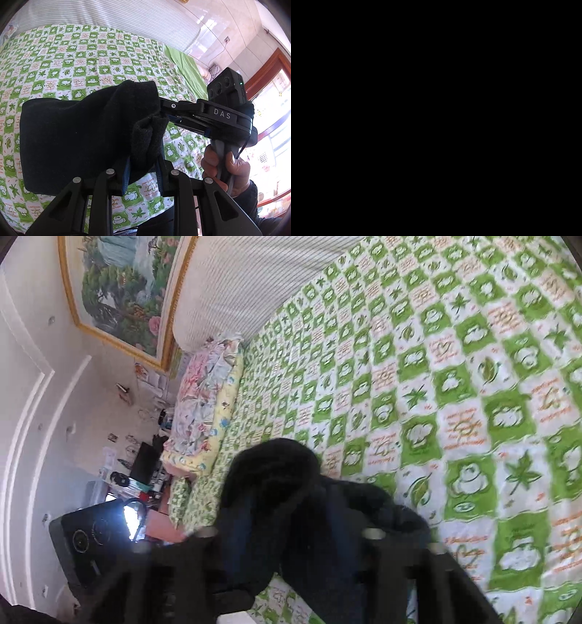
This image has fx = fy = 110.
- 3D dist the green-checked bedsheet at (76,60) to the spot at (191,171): 0.487 metres
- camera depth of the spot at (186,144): 0.297 metres
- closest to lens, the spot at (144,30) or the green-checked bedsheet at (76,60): the green-checked bedsheet at (76,60)
